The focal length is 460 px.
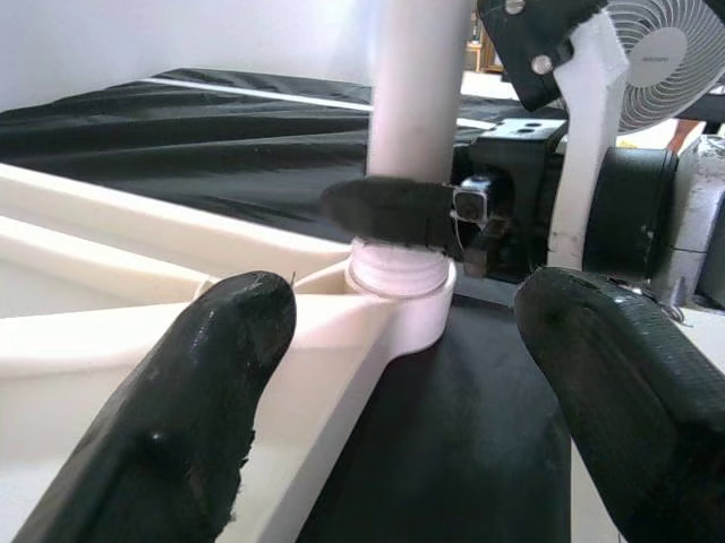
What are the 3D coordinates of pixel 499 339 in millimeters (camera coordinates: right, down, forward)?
(69, 36, 240)

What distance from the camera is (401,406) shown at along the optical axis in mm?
202

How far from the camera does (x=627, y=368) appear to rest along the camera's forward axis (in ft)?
0.215

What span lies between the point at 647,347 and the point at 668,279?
89 millimetres

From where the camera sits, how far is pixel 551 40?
13.2 centimetres

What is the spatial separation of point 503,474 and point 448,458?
2.1 centimetres

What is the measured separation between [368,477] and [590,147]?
137mm

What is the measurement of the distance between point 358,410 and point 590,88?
0.143 metres

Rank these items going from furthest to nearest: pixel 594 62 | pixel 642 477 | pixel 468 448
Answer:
1. pixel 468 448
2. pixel 594 62
3. pixel 642 477

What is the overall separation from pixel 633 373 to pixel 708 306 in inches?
3.71

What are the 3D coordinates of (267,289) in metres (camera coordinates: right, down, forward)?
(-0.019, 0.004, 0.089)

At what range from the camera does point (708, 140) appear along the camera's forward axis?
0.427 feet

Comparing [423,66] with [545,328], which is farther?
[423,66]

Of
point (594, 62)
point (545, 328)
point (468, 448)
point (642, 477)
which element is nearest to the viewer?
point (642, 477)

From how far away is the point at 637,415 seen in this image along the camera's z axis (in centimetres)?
6.3

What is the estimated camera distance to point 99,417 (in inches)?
2.34

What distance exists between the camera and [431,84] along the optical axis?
166 mm

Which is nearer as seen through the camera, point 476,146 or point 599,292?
point 599,292

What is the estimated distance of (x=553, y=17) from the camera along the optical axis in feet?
0.420

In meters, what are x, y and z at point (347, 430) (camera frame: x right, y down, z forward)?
(-0.007, 0.064, 0.185)

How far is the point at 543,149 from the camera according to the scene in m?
0.146

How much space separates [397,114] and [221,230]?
0.124m

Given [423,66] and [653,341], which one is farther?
[423,66]
